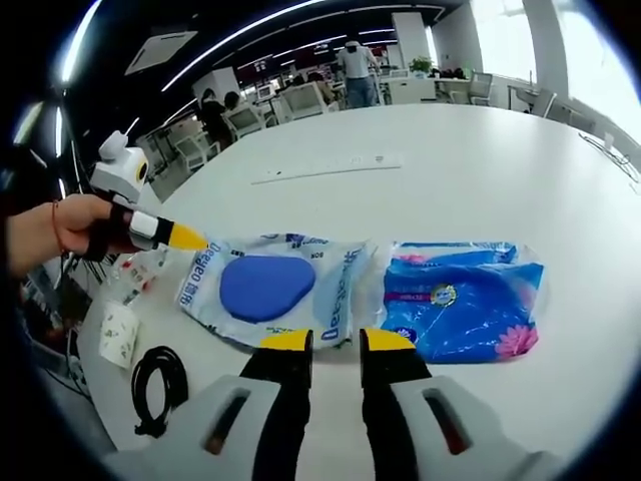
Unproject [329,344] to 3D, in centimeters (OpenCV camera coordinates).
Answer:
(-0.1, 7.1, 12.3)

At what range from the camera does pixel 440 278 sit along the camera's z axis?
132mm

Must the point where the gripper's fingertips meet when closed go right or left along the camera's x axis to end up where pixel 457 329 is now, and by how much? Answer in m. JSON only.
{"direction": "right", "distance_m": 0.074}

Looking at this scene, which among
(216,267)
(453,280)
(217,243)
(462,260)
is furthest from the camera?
(217,243)

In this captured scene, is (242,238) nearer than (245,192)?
Yes

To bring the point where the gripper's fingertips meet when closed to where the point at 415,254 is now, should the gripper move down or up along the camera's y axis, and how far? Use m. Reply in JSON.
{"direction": "up", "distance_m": 0.037}

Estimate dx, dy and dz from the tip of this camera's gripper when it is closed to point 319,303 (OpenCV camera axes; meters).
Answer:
(-0.020, 0.000, 0.035)

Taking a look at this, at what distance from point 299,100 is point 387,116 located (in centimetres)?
195.6

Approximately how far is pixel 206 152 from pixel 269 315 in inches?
127.19

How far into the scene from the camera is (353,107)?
2306mm

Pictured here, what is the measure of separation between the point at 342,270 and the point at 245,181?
1.130 ft

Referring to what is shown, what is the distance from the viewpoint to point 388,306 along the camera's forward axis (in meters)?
0.141

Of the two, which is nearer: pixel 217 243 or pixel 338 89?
pixel 217 243

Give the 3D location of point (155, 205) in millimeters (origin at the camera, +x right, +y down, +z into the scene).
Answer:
(-1643, -264, 1466)

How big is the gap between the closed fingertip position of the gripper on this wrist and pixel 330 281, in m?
0.054

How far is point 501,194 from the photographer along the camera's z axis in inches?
8.26

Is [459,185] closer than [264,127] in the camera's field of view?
Yes

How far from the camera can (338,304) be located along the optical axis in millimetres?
145

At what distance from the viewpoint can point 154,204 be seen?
145.3cm

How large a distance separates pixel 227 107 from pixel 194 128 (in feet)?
9.513

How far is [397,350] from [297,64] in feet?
11.389

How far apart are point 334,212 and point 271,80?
3.524m

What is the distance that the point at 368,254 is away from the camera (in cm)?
17.4

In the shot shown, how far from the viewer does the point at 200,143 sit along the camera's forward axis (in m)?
2.490

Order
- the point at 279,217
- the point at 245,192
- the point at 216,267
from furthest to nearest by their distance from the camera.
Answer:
the point at 245,192
the point at 279,217
the point at 216,267

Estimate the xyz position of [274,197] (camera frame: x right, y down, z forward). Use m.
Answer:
(-0.091, -0.059, 0.332)

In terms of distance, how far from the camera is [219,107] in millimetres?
2519
